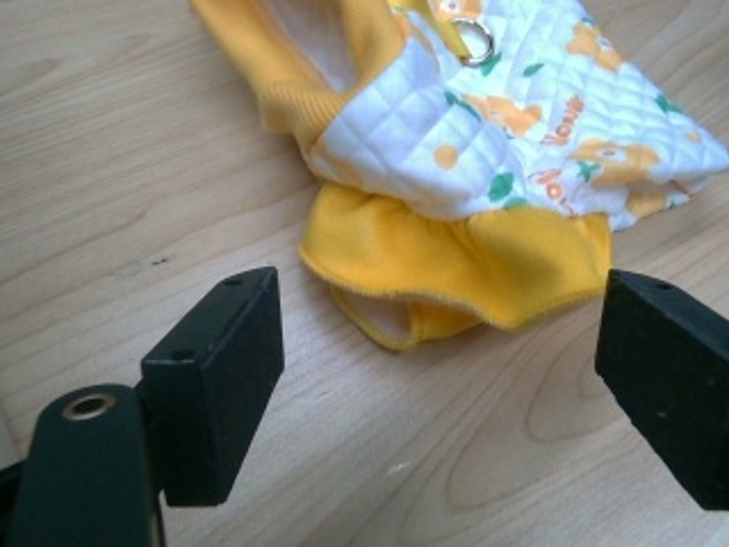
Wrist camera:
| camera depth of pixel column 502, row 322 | 11.7 cm. |
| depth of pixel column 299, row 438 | 13.4 cm. |
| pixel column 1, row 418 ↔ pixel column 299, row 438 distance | 7.6 cm. |
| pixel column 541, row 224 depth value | 11.8 cm. |
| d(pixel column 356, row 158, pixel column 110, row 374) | 9.0 cm. |
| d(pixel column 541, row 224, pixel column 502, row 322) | 2.6 cm. |
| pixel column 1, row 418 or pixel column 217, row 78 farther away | Pixel column 217, row 78. |
